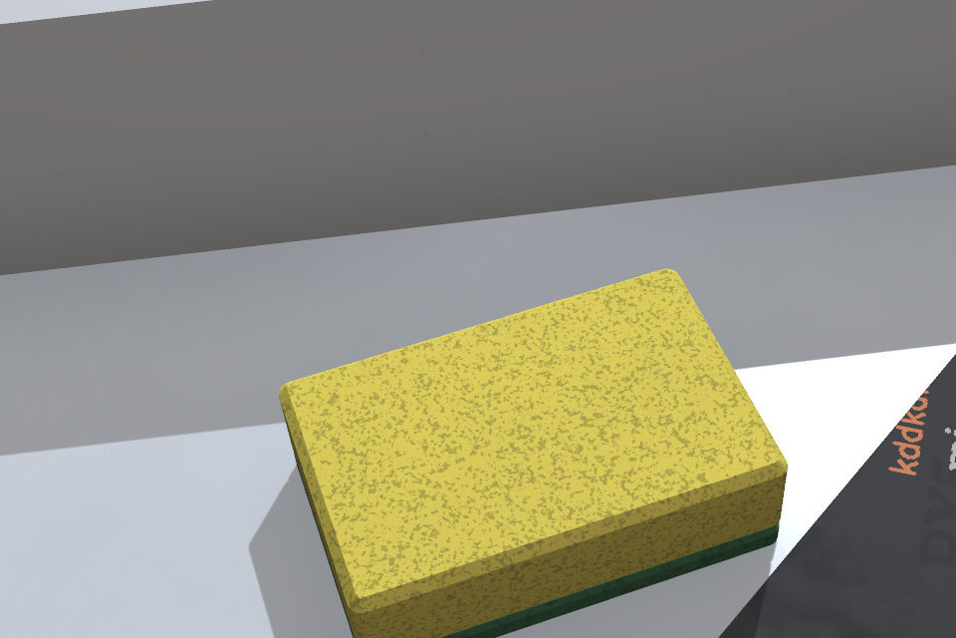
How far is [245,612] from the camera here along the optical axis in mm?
326

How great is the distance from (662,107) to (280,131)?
0.09 meters

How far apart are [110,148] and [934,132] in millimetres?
195

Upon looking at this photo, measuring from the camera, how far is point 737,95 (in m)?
0.37

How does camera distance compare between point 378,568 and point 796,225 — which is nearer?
point 378,568

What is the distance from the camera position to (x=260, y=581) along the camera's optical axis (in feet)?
1.08

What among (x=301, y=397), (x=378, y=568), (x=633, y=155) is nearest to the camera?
(x=378, y=568)

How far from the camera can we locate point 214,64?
34.8 centimetres

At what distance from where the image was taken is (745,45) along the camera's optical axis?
359mm

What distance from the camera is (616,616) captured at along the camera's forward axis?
32.0 centimetres

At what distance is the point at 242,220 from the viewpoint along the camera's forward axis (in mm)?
385

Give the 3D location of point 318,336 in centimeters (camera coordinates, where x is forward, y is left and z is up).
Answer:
(37.2, 3.7, -0.4)

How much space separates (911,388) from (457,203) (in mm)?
115

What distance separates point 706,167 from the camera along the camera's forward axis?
0.39 meters

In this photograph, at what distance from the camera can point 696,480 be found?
30.6cm

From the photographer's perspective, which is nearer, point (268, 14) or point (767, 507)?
point (767, 507)

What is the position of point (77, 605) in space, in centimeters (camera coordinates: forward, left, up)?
(32.9, 8.3, -5.9)

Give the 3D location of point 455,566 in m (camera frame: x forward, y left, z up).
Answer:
(0.297, 0.004, -0.046)

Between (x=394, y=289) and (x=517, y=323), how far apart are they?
0.05 meters

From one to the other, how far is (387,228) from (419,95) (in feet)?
0.14

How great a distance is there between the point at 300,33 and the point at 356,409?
0.08m

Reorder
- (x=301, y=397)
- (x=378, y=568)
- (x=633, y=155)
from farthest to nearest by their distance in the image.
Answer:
1. (x=633, y=155)
2. (x=301, y=397)
3. (x=378, y=568)

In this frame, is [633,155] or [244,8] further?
[633,155]
